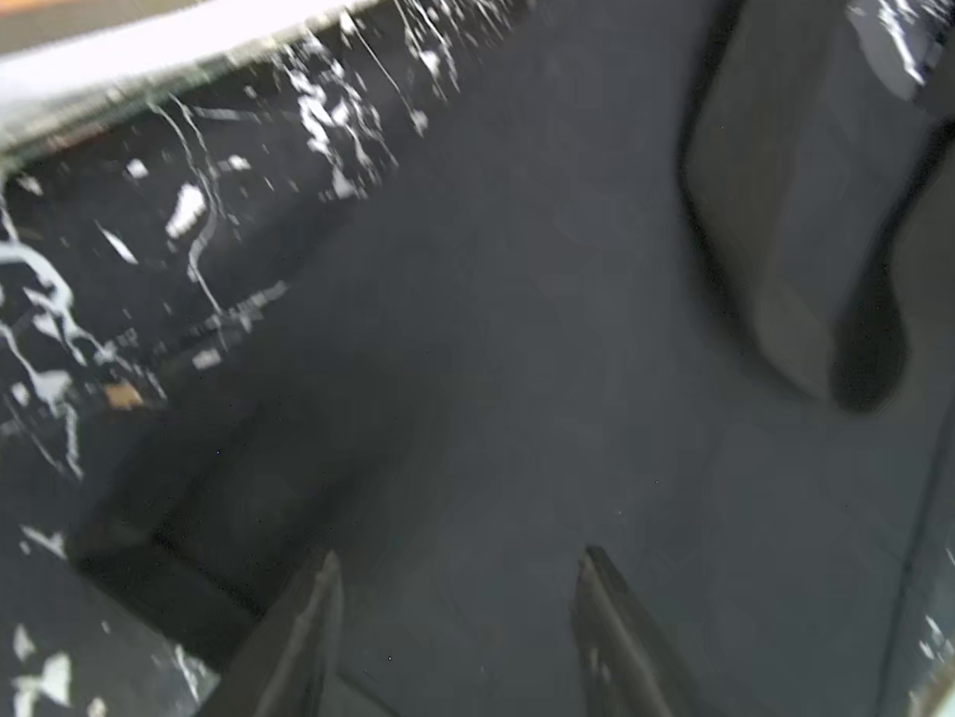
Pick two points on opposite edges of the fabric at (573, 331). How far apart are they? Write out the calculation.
Real span ≈ 26.6 cm
Edges: (396, 176), (903, 620)
Apparent span = sqrt((903 - 396)^2 + (620 - 176)^2) = 674 px
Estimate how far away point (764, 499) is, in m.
0.200
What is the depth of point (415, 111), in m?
0.182
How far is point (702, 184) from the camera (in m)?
0.200
